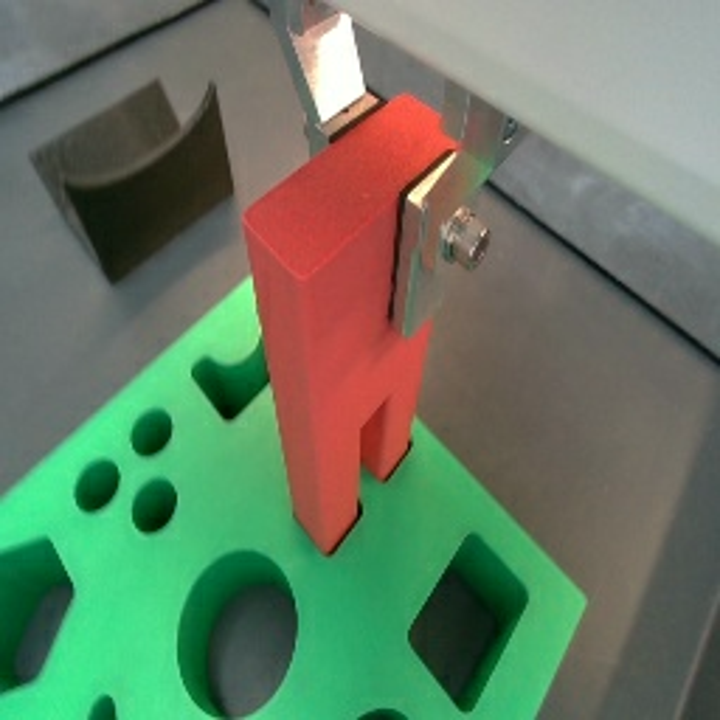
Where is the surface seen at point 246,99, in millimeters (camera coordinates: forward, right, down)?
(443, -107, -200)

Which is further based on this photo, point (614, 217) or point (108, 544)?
point (614, 217)

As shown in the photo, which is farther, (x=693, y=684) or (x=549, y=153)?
(x=549, y=153)

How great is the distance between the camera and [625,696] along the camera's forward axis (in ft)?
0.748

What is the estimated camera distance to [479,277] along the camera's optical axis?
1.142ft

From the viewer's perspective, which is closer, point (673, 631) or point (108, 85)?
point (673, 631)

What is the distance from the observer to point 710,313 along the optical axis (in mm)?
317

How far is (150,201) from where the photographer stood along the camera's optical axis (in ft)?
1.081

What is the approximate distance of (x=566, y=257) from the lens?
0.360m

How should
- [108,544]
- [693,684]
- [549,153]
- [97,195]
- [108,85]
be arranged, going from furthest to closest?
[108,85] > [549,153] > [97,195] > [693,684] > [108,544]

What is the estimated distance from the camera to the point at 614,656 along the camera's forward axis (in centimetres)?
23.5

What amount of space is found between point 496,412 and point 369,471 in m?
0.116

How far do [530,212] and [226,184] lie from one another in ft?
0.858

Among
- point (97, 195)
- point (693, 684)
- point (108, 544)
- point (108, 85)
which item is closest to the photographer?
point (108, 544)

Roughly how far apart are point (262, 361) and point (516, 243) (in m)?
0.227

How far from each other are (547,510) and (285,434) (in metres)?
0.186

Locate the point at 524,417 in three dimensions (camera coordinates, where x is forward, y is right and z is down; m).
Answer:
(0.296, 0.117, 0.028)

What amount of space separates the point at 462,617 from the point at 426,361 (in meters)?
0.129

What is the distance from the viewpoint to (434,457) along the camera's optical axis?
229mm

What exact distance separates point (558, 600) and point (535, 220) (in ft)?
0.837

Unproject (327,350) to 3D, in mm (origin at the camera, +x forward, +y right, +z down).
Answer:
(124, -7, -3)

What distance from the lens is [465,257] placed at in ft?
0.367

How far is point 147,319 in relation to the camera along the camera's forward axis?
0.325 meters
